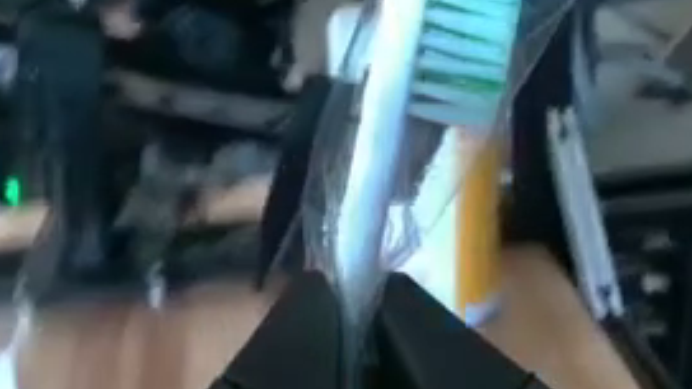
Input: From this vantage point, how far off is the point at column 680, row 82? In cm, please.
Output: approximately 312.2 centimetres
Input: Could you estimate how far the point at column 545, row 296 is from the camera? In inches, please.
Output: approximately 23.7 inches
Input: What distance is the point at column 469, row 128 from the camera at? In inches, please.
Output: approximately 4.1 inches
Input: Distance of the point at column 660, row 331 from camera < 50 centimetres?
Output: no
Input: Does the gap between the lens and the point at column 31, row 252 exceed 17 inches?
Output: yes
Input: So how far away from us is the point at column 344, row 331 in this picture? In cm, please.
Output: approximately 9.1 centimetres
